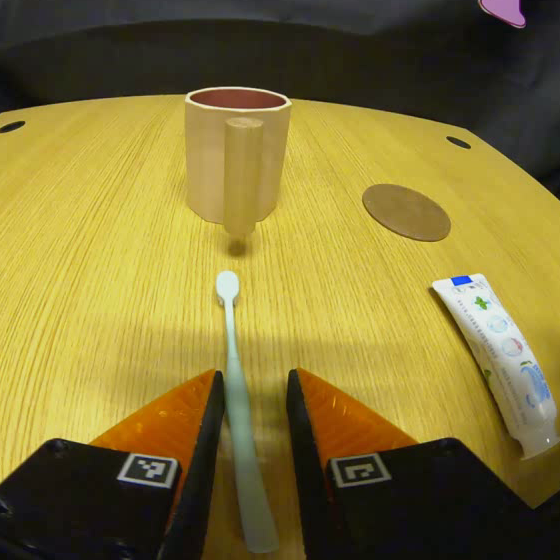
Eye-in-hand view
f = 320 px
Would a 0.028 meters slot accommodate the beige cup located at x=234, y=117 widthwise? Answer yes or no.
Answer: No.
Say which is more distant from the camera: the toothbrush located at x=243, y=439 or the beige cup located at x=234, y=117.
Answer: The beige cup, by depth.
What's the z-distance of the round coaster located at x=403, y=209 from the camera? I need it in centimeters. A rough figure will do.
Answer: Roughly 27 centimeters.
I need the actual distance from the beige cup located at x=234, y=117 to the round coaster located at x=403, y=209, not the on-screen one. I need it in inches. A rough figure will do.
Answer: Somewhere around 7 inches.
